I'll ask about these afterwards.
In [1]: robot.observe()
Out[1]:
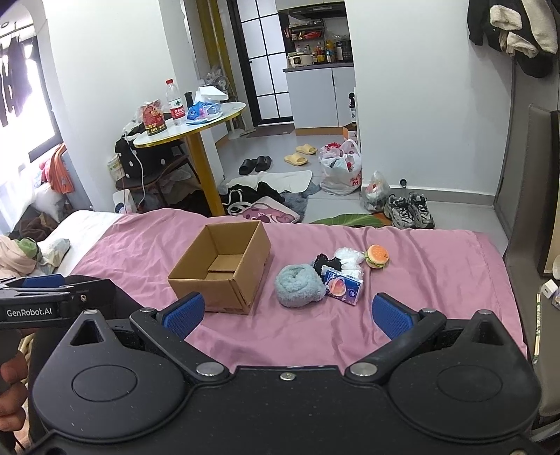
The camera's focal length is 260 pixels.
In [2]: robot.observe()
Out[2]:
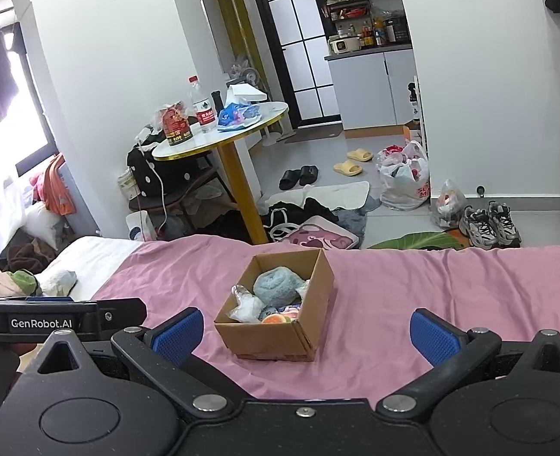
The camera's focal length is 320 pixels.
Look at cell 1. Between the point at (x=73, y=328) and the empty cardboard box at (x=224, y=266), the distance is 57 cm.
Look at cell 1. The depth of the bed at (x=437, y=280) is 47 cm.
